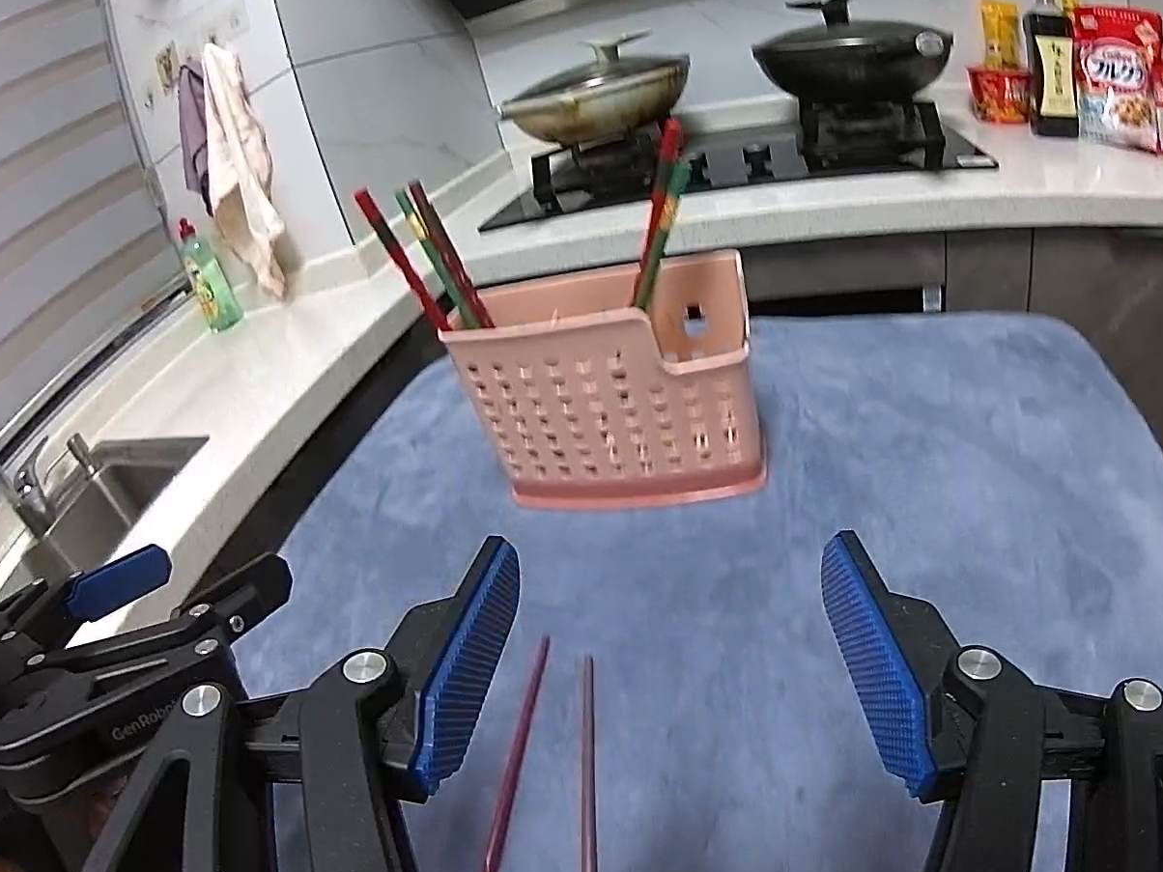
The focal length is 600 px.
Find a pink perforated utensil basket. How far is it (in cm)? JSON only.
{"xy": [605, 406], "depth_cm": 35.8}
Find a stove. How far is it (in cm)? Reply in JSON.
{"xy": [851, 139], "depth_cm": 83.8}
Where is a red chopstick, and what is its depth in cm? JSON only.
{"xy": [363, 196], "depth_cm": 29.2}
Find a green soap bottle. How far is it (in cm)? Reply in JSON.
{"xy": [212, 292], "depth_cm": 82.9}
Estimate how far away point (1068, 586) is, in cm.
27.3
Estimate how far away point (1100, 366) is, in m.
0.413
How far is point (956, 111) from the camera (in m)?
1.008
